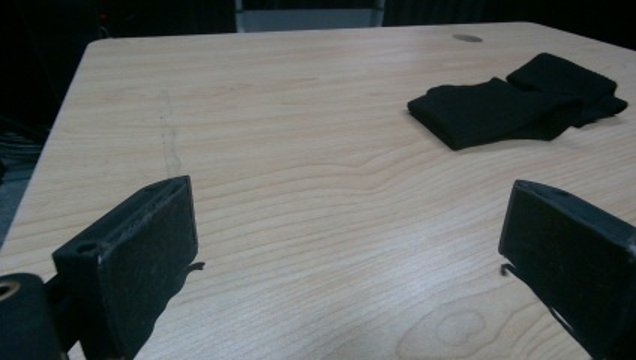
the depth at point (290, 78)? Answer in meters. About 0.353 m.
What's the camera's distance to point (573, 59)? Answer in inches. About 18.9 in.
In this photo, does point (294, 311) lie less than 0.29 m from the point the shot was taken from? Yes.
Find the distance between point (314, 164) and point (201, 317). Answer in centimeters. About 12.4 cm.
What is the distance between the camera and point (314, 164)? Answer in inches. About 9.0 in.
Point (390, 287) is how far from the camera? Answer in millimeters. About 153 mm.
